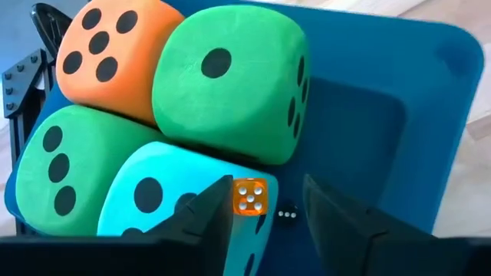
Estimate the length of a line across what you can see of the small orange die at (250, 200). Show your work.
Actual span ≈ 1.6 cm
Edge pixels: (250, 178), (250, 215)
Span in pixels = 215 - 178 = 37 px
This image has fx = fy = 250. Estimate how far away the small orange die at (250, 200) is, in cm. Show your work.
Depth = focal length * actual span / span in pixels = 250 * 1.6 / 37 = 10.8 cm
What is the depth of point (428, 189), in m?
0.111
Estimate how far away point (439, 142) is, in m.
0.117
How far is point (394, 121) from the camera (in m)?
0.172
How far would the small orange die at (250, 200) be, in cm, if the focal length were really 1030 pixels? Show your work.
Depth = focal length * actual span / span in pixels = 1030 * 1.6 / 37 = 44.5 cm
